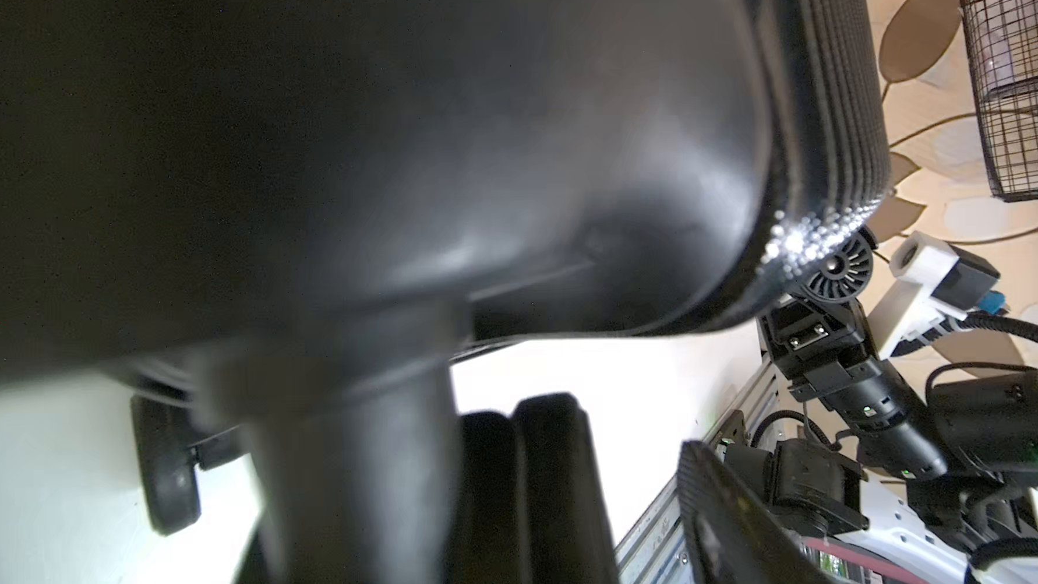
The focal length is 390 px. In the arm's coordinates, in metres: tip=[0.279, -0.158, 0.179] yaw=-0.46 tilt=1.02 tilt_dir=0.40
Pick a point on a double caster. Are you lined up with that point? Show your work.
Double caster: pixel (519, 495)
Spot straight below the gripper: (545, 459)
Gap right in the picture: about -0.029 m
Gap up in the picture: about 0.005 m (measured parallel to the ground, though from here the point appears below the landing spot)
Picture right, in the arm's axes = (cos(yaw), sin(yaw)) = (cos(-0.46), sin(-0.46)) = (0.896, -0.444)
Picture up, in the arm's axes = (-sin(yaw), cos(yaw)) = (0.444, 0.896)
Move = gap right * picture right + gap up * picture up = -0.029 * (0.896, -0.444) + 0.005 * (0.444, 0.896) = (-0.024, 0.017) m
Goal = tip + move = (0.279, -0.158) + (-0.024, 0.017) = (0.255, -0.141) m
Length of the move = sqrt((-0.024)^2 + 0.017^2) = 0.029 m
Lined up (within 0.02 m)? 0.029 >= 0.02, so no
